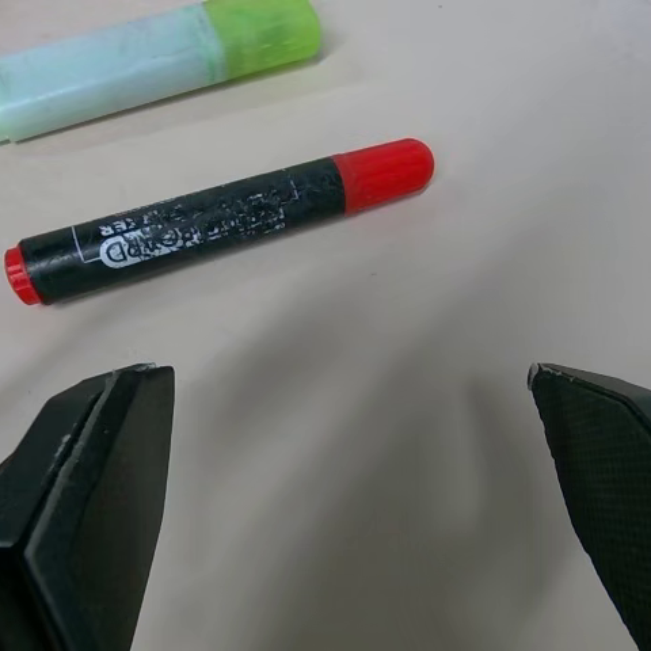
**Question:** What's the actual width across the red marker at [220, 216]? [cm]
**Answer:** about 1.8cm

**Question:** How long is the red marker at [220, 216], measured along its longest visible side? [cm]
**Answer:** about 11.9cm

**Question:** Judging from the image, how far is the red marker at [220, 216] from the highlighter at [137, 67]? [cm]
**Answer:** about 6.0cm

